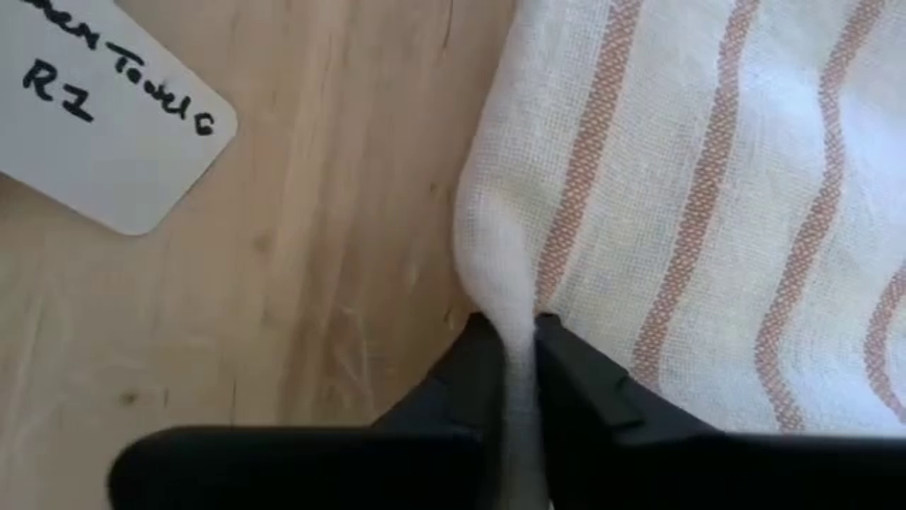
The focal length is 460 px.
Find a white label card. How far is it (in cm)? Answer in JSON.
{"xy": [98, 115], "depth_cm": 8.1}
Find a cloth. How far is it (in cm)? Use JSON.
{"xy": [708, 184], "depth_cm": 10.9}
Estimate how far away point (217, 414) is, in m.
0.090
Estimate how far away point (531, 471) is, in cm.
8.3
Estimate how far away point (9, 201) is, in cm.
8.2
